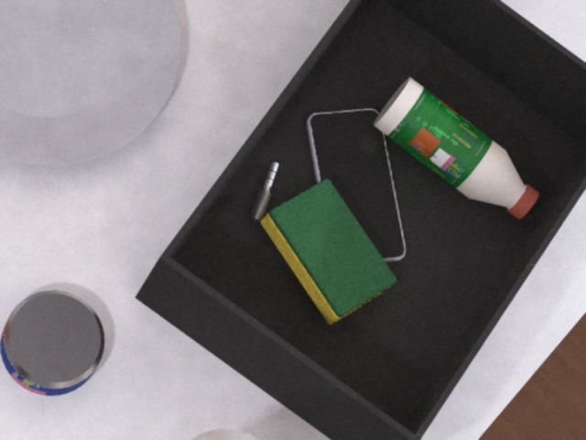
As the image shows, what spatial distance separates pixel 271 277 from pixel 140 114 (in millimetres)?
183

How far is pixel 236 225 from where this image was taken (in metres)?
2.052

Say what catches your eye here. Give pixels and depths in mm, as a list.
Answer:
- bottle [454,148]: 2063 mm
- plug [264,195]: 2054 mm

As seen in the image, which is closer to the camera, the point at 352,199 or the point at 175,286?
the point at 175,286

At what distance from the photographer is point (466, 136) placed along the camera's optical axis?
2067 mm

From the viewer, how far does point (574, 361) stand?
287.5cm

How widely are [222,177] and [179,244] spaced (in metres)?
0.066

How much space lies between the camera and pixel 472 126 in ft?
6.820

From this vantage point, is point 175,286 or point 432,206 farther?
point 432,206

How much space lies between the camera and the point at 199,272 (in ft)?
6.663

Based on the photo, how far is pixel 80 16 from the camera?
6.815 ft

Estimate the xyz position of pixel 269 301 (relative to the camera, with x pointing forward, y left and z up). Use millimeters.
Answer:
(2038, 20, -71)

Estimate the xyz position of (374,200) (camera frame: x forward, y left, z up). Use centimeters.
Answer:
(208.1, -7.3, 1.8)

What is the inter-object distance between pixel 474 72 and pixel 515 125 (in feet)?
0.202

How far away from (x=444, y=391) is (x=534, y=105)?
34.7 cm

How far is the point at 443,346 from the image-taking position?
6.767 feet

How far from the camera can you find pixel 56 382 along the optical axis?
1939 mm
